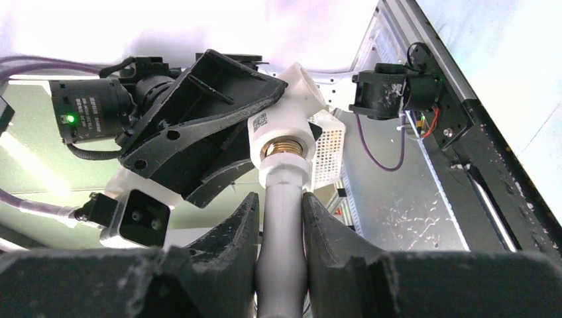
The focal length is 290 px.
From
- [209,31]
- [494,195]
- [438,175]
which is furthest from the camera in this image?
[209,31]

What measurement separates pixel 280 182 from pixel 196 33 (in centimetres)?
67.8

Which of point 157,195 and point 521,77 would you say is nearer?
point 157,195

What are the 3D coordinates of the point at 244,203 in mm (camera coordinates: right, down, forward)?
(-17, 18, 121)

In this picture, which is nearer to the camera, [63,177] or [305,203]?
[305,203]

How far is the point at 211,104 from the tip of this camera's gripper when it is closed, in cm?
8.4

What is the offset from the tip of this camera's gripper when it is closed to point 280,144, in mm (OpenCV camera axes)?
(-1, -26, 2)

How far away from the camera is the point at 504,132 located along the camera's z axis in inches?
14.75

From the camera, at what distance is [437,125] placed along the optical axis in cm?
48.6

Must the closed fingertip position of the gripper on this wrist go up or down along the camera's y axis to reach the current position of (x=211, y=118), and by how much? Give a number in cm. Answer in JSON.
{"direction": "up", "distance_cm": 4.3}

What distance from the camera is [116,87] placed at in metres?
0.249

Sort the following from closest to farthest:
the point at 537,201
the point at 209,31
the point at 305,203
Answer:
1. the point at 305,203
2. the point at 537,201
3. the point at 209,31

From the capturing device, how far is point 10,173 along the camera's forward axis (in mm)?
1426

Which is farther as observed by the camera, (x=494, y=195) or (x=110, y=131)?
(x=494, y=195)

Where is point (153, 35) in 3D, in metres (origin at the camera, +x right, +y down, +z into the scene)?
(-0.315, -0.301, 0.686)

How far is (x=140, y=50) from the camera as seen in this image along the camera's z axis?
714 mm

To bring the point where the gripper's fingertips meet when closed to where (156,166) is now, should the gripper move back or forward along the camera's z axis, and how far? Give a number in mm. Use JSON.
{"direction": "forward", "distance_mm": 48}

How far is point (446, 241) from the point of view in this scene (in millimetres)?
478

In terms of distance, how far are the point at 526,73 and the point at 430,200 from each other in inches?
9.82

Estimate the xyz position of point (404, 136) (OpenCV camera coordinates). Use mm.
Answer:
(251, -47, 590)

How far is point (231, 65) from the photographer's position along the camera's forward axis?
0.191 metres

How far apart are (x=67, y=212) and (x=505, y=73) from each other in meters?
0.507

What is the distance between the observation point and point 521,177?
36.1 cm

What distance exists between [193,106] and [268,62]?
635mm

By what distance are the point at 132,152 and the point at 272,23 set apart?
2.014 ft

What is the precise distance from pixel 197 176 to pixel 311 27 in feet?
2.015

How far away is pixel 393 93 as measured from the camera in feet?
1.445
